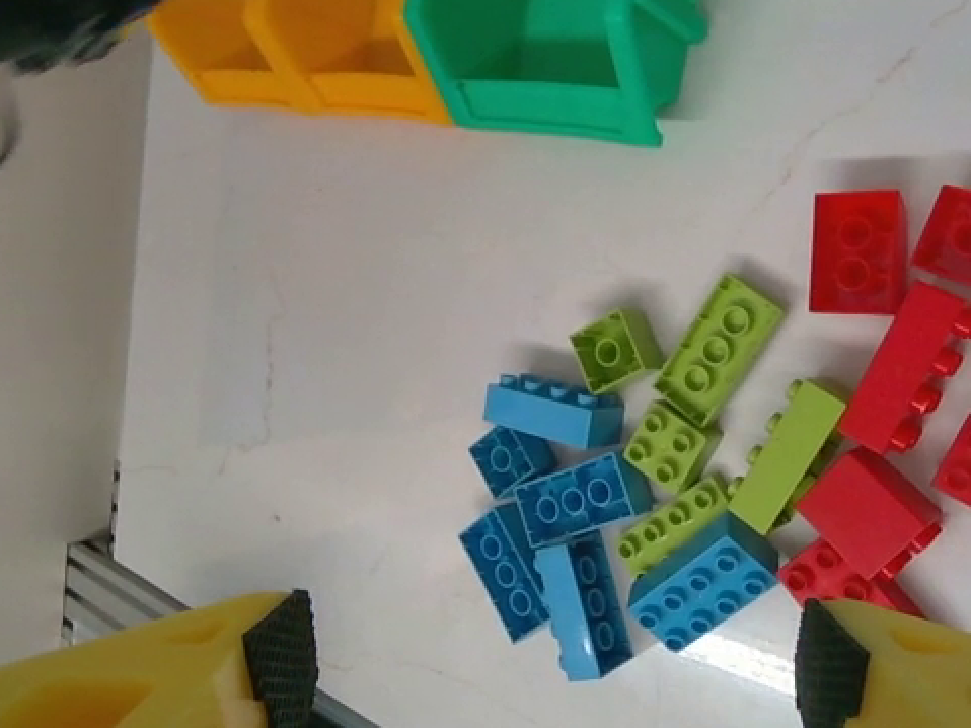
Would pushing the lime green lego at (736, 325) toward the gripper mean moving it leftward in the camera's view?
Answer:
Yes
Were the photo printed and hung upside down on a wall, which of the lime brick at (667, 449) or the lime green lego at (736, 325) would be seen nearer the floor?
Answer:
The lime green lego
Suppose the lime brick at (667, 449) were carried across to the other side of the gripper. Would the gripper then be to the left of it, as the camera sees it?
Answer:
No
